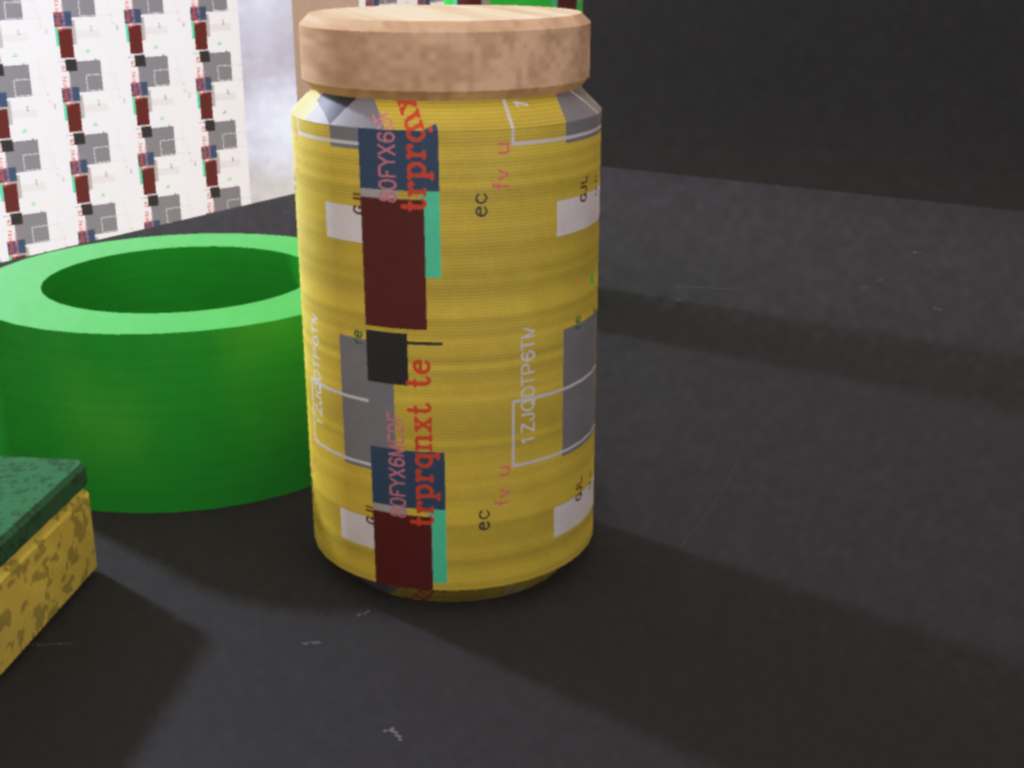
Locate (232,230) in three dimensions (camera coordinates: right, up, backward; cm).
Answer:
(-13.9, 7.7, -65.1)

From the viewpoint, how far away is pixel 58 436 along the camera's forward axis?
0.333m

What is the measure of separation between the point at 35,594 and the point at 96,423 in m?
0.065

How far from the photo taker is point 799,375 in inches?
17.24

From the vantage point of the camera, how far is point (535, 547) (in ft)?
0.940

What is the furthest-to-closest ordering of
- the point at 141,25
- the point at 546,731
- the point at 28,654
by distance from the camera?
1. the point at 141,25
2. the point at 28,654
3. the point at 546,731

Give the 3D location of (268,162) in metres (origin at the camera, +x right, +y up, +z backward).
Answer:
(-0.415, 0.377, -2.223)

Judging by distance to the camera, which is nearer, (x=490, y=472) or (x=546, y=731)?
(x=546, y=731)

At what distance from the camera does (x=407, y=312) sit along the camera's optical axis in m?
0.263

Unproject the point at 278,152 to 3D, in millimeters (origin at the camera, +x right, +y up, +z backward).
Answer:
(-394, 391, -2203)

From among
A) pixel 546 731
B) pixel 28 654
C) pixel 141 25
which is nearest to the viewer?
pixel 546 731

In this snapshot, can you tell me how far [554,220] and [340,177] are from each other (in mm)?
44

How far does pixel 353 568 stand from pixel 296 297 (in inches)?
3.61

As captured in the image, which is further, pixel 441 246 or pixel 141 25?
pixel 141 25

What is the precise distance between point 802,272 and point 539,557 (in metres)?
0.319

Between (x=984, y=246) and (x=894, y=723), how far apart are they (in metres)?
0.420

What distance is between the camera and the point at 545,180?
0.261 meters

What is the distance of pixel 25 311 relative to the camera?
1.111 ft

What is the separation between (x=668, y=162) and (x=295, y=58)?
1.405 meters

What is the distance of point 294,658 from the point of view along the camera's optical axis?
26.8cm

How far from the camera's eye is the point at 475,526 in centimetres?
27.9

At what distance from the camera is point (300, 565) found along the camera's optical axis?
0.308 metres
